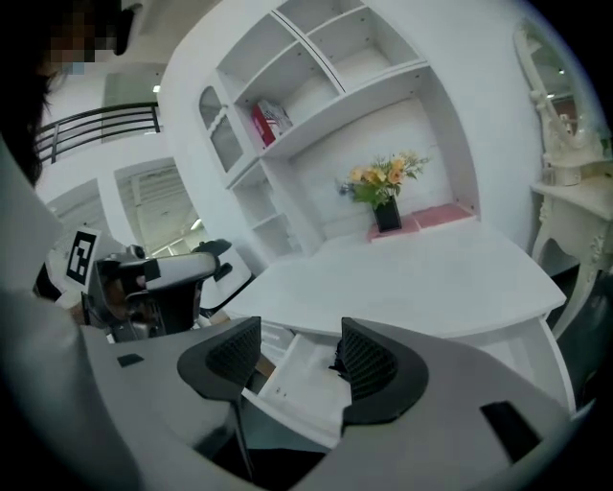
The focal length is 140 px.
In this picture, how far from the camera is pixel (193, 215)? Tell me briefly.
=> The z-distance from the camera to pixel (193, 215) is 341.8 centimeters.
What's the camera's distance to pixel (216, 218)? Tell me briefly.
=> The distance from the camera to pixel (216, 218) is 129.9 centimeters.
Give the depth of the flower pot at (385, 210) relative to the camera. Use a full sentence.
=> The estimated depth of the flower pot at (385, 210) from the camera is 49.0 centimeters.
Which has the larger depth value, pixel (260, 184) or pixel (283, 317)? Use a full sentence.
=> Of pixel (260, 184) and pixel (283, 317), the one sitting further away is pixel (260, 184).
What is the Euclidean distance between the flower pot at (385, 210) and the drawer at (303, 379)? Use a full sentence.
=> The direct distance between the flower pot at (385, 210) and the drawer at (303, 379) works out to 60.4 centimeters.
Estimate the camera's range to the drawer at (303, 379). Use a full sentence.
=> In camera coordinates, the drawer at (303, 379) has a depth of 30.4 centimeters.
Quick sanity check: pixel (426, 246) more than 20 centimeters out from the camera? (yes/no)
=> yes
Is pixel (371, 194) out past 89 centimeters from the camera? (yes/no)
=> no
